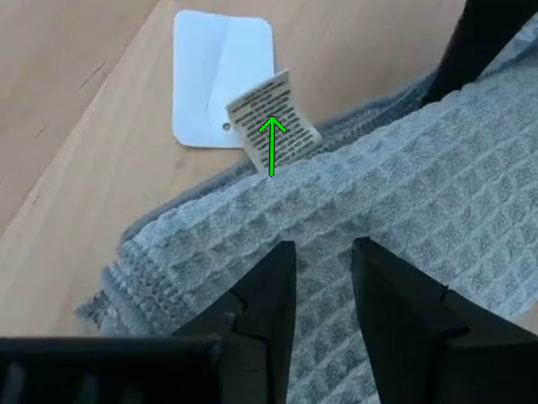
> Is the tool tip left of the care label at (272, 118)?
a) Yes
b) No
b
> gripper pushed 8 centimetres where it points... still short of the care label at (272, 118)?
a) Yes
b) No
b
